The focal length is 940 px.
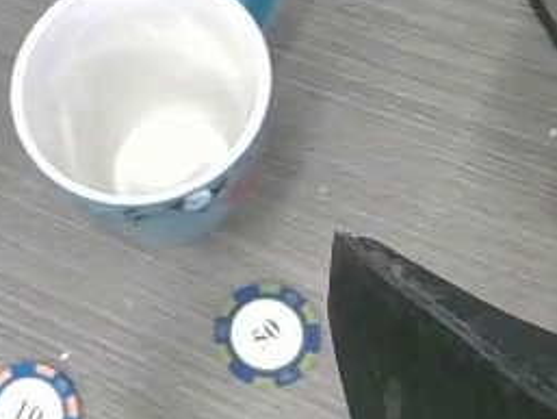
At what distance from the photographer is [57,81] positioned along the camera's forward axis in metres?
0.32

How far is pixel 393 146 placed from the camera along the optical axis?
0.39 metres

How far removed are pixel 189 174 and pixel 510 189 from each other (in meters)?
0.12

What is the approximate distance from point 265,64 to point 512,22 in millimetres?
155

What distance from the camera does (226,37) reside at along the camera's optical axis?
0.32 metres

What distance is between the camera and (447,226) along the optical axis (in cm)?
38.5

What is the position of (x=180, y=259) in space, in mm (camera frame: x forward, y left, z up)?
(382, 41, -20)

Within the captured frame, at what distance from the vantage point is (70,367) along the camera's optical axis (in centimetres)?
37.1

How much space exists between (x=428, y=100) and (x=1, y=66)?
7.27 inches

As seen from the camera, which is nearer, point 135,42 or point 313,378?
point 135,42

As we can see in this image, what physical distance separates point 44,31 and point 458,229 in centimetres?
18.0

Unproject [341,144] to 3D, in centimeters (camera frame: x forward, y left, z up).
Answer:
(39.5, -2.3, 2.7)

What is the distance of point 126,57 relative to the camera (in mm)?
340

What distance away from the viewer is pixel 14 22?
414 mm

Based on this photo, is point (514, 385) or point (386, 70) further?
point (386, 70)

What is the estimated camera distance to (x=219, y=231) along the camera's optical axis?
38.5 cm

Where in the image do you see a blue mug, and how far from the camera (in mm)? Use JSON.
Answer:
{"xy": [146, 92], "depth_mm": 370}
